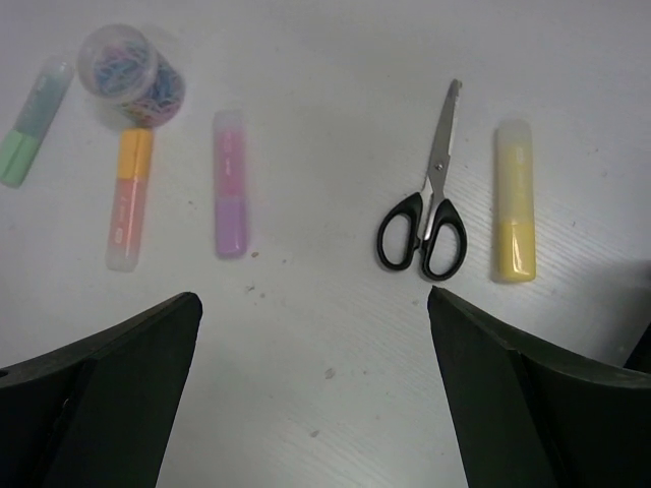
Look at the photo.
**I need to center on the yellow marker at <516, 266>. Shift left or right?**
right

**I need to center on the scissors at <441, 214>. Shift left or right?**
right

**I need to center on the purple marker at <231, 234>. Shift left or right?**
left

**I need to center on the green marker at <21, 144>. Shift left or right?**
left

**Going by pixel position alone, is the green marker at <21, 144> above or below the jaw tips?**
above

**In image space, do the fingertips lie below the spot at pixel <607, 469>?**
no

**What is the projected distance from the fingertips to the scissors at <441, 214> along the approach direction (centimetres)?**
12.8 centimetres

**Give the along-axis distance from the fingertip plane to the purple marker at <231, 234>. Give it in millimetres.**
124 millimetres

